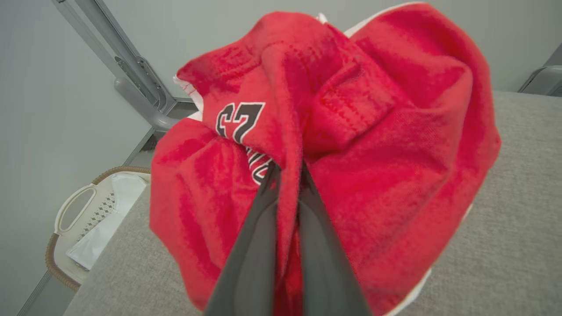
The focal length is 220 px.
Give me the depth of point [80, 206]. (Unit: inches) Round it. 18
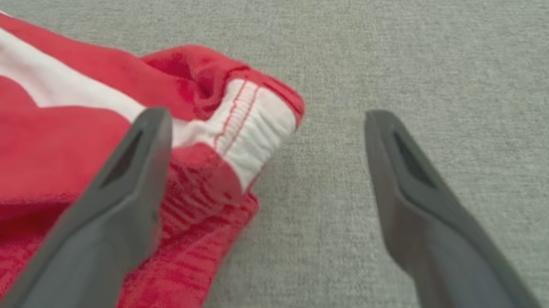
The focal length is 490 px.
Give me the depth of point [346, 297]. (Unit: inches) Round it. 6
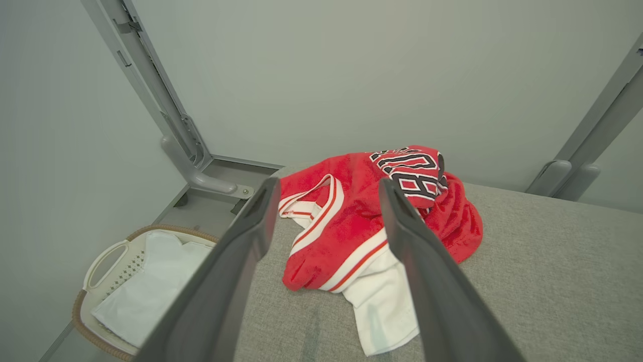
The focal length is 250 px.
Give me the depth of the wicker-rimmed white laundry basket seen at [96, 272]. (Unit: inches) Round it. 19
